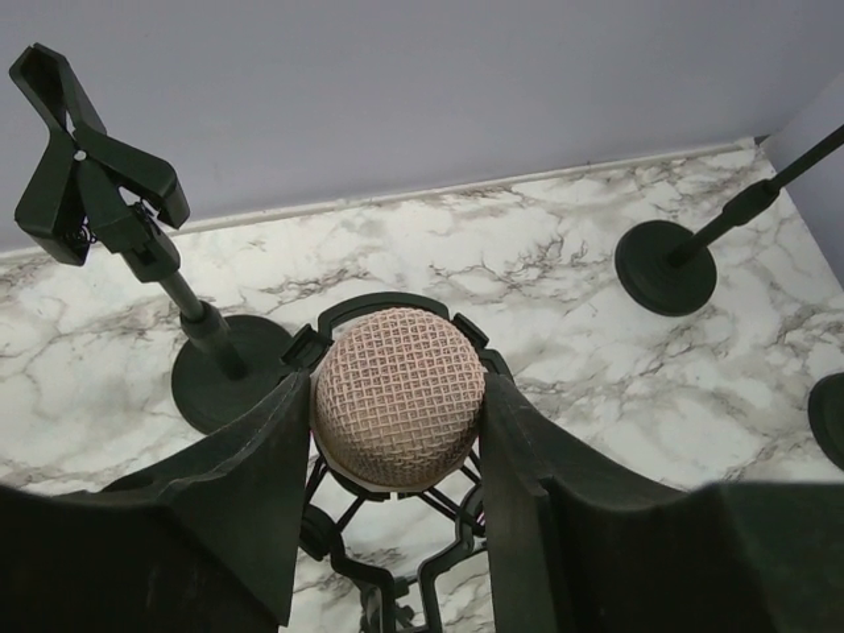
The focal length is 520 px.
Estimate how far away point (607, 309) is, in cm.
52.6
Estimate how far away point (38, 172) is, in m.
0.172
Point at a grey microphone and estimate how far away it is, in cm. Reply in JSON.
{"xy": [400, 381], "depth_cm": 13.3}
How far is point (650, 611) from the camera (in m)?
0.045
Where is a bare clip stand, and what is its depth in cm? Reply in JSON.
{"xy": [71, 207], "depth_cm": 17.7}
